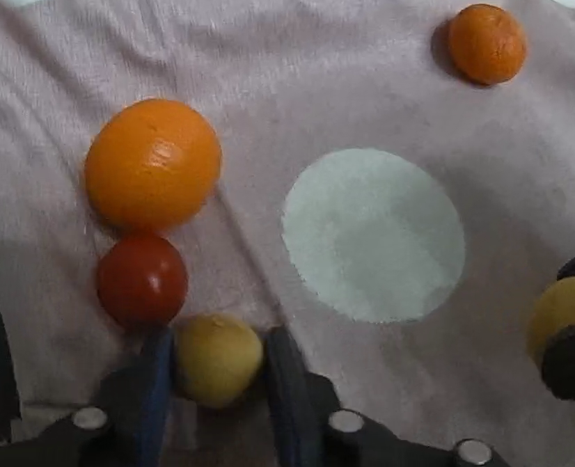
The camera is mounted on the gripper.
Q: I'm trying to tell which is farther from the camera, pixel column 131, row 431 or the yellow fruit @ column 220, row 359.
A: yellow fruit @ column 220, row 359
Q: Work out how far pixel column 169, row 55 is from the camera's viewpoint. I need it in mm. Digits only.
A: 150
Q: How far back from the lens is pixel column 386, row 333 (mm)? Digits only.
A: 130
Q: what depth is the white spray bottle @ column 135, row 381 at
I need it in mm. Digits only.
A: no white spray bottle visible
